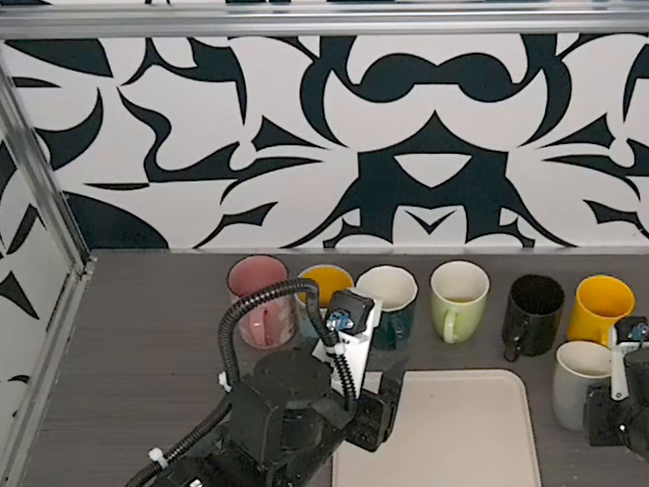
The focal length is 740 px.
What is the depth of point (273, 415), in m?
0.516
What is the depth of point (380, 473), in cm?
97.0
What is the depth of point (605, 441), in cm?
84.6
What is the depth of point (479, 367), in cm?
109.3
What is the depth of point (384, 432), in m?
0.678
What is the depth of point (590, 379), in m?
0.936
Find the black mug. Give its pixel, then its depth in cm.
(533, 310), 104.1 cm
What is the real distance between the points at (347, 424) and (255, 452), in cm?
12.2
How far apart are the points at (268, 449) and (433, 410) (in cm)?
53.4
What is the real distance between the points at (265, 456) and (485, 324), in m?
0.616
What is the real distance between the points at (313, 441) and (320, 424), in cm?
1.4
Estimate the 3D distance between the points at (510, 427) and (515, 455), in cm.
4.6
